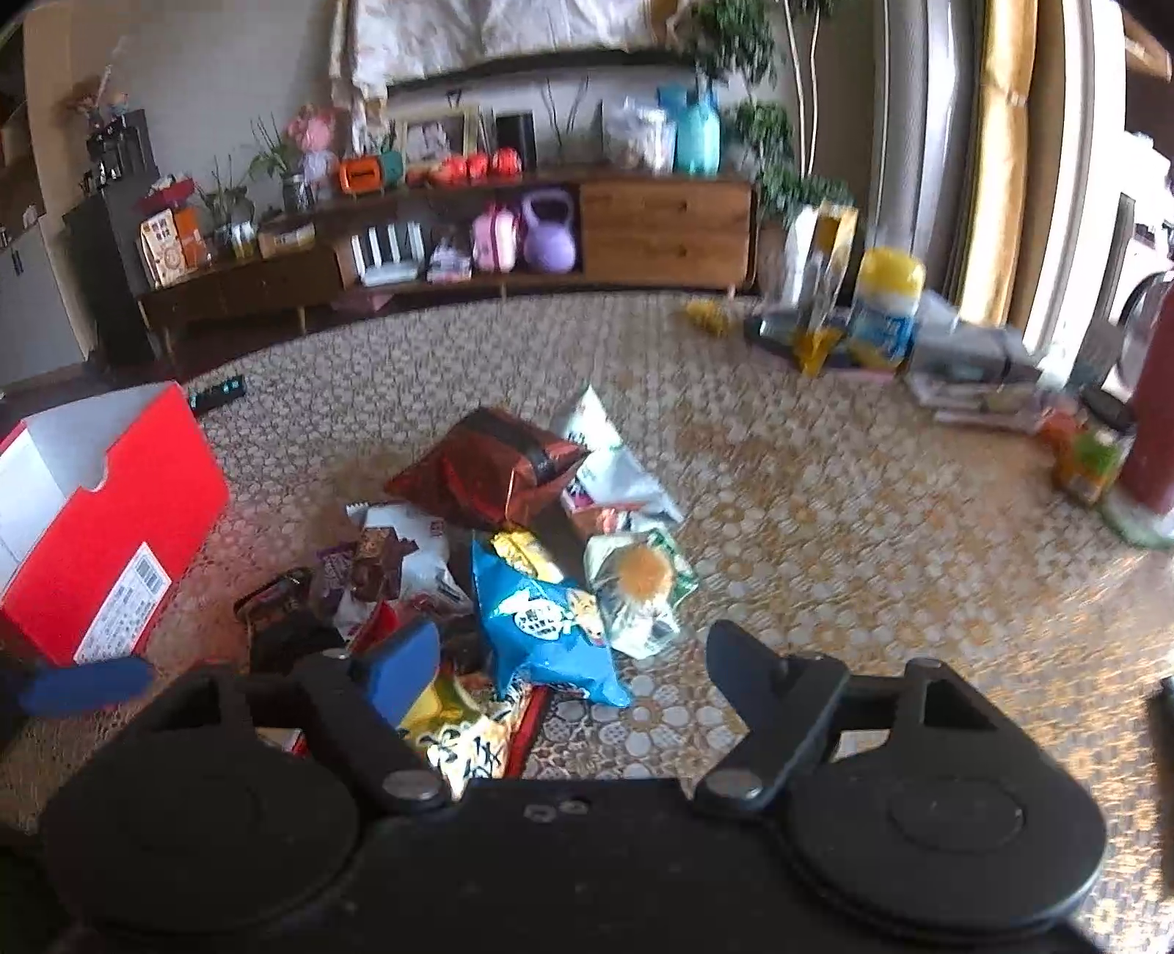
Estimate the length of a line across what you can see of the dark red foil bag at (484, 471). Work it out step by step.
Real size ≈ 6.5 cm
Edge pixels: (461, 523), (511, 414)
Apparent size = √((511 − 461)² + (523 − 414)²) = 120 px
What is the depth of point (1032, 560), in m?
0.275
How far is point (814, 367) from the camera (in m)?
0.456
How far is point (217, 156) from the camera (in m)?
1.651
